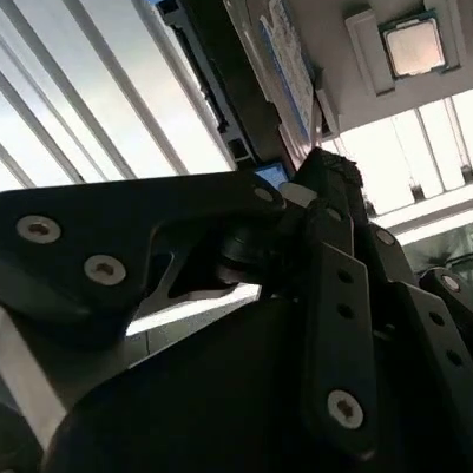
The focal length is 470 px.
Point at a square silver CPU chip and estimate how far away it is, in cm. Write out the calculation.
Position in the image: (414, 48)
Edge pixels: (408, 21), (421, 73)
Span in pixels = sqrt((421 - 408)^2 + (73 - 21)^2) = 54 px
Real span: about 3.3 cm
Distance = focal length * real span / span in pixels = 470 * 3.3 / 54 = 28.7 cm
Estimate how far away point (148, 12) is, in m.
0.300
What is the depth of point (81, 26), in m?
0.305
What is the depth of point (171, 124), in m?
0.341
